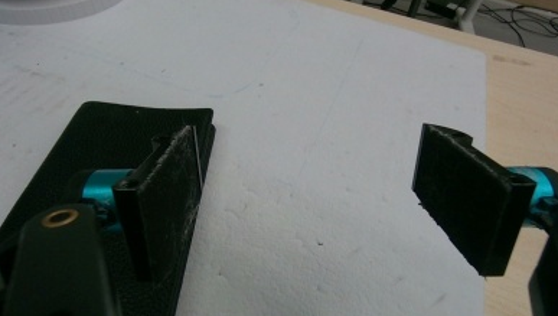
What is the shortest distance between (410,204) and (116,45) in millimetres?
286

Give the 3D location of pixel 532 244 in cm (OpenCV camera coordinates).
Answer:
(15.5, 5.3, 18.7)

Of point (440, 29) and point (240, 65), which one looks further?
point (440, 29)

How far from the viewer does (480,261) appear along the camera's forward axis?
81mm

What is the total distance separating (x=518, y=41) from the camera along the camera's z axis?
1.657 metres

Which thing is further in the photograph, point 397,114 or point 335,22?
point 335,22

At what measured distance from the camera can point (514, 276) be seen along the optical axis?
0.174 metres

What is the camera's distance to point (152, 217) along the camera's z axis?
78 millimetres

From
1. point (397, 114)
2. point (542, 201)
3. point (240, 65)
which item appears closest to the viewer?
point (542, 201)

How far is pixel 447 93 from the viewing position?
10.71 inches

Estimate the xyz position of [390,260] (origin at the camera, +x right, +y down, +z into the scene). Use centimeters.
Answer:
(6.3, 5.8, 17.5)

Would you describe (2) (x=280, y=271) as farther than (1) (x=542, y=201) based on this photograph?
Yes

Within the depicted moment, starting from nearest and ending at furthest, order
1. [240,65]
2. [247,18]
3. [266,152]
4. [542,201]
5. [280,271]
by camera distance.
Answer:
[542,201], [280,271], [266,152], [240,65], [247,18]

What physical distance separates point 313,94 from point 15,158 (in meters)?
0.215

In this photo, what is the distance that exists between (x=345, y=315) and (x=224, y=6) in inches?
12.91

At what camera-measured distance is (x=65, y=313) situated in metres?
0.046

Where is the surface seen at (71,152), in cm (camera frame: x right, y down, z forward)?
(-12.3, -0.3, 18.6)

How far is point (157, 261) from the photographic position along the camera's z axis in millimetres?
81

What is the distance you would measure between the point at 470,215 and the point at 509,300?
0.404ft

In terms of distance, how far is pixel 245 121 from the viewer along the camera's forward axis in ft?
0.778

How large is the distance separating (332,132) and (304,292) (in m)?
0.119

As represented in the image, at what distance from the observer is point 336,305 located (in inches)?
6.23

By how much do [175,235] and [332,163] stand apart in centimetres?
14.3
